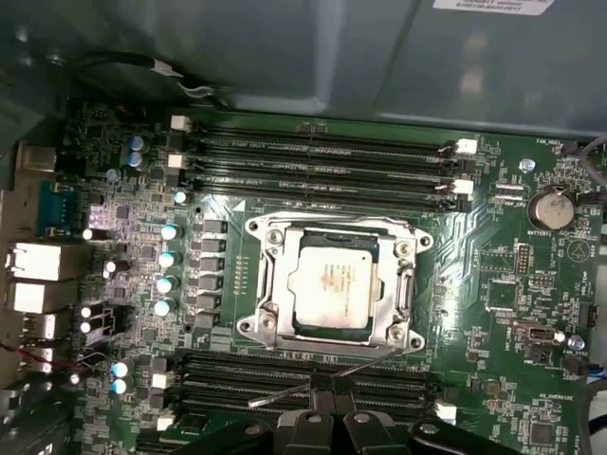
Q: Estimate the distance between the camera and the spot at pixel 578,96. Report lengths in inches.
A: 6.1 inches
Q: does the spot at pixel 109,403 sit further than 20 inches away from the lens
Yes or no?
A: No
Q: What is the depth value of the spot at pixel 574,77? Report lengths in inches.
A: 5.5 inches
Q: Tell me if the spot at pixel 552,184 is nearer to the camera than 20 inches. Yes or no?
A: Yes
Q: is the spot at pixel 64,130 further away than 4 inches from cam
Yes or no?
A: Yes
